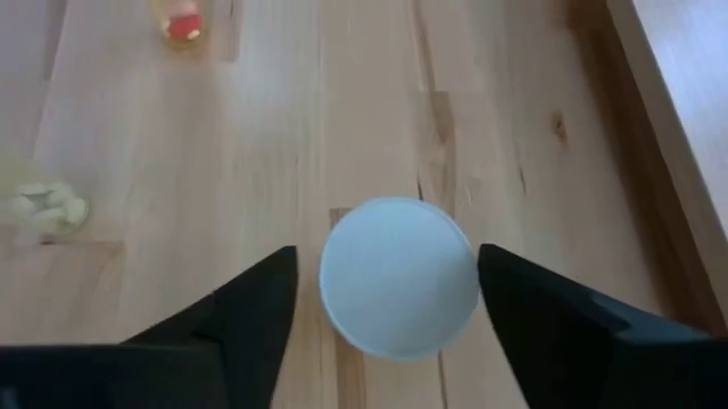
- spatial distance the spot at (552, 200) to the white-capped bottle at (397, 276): 12.6 centimeters
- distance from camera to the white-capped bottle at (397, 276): 10.0 centimeters
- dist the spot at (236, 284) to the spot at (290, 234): 8.8 centimeters
